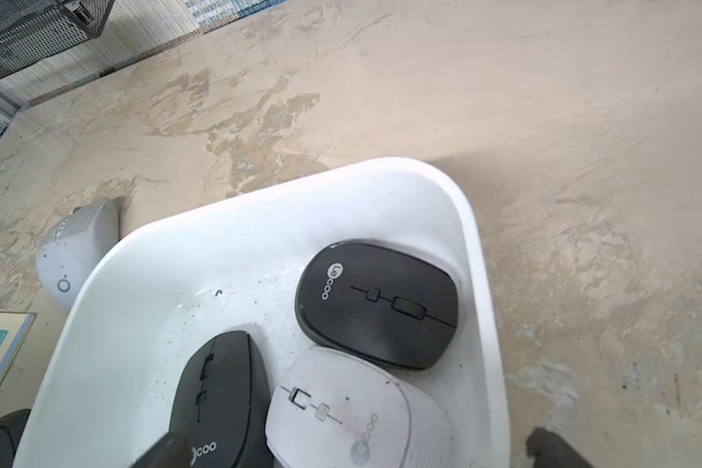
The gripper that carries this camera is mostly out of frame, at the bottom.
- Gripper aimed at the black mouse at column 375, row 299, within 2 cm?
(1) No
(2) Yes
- 1
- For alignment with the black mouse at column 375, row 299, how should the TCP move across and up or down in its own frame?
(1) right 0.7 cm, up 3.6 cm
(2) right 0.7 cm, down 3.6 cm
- 2
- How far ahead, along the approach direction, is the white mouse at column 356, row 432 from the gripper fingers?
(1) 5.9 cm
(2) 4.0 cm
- 1
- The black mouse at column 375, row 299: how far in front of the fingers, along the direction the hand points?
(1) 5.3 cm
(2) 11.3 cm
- 2
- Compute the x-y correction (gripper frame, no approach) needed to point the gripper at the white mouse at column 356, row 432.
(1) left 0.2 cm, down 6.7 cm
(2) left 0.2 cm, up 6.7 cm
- 1
